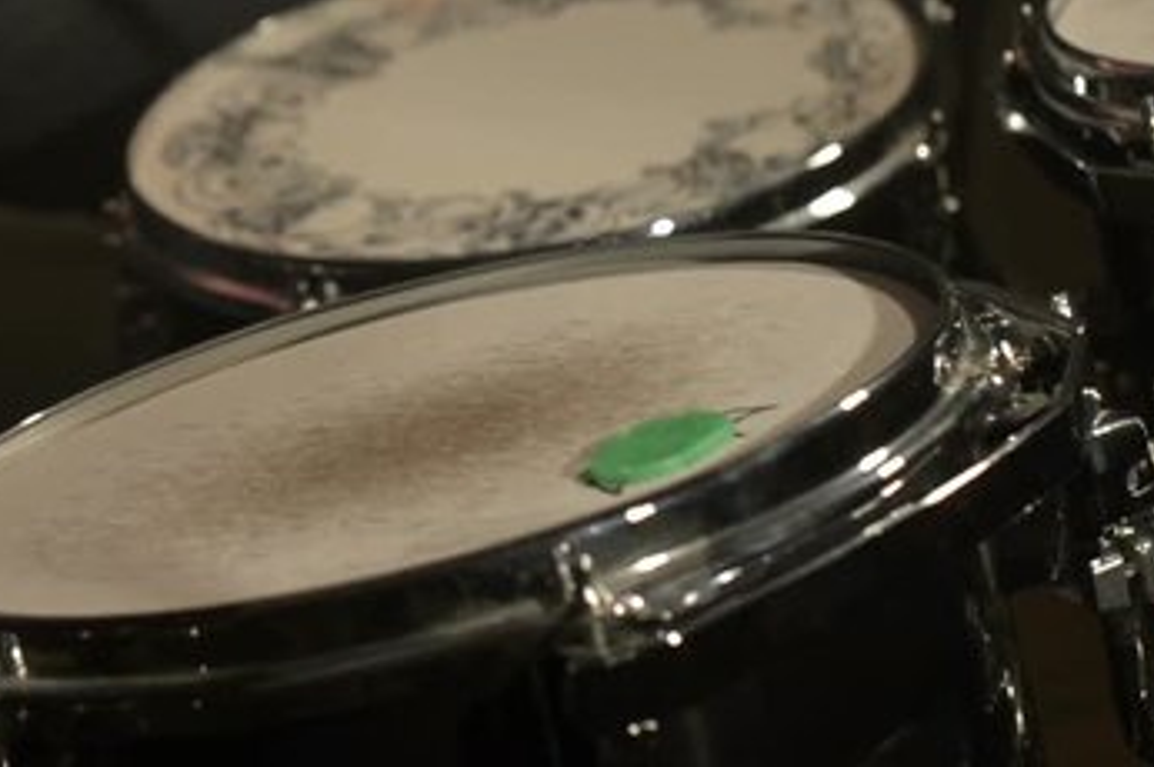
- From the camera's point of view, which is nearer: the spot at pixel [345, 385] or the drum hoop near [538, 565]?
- The drum hoop near [538, 565] is closer.
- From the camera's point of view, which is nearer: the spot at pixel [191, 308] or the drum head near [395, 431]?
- The drum head near [395, 431] is closer.
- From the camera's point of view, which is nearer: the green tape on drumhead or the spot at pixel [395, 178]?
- The green tape on drumhead is closer.
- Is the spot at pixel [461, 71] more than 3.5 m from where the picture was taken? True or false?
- false
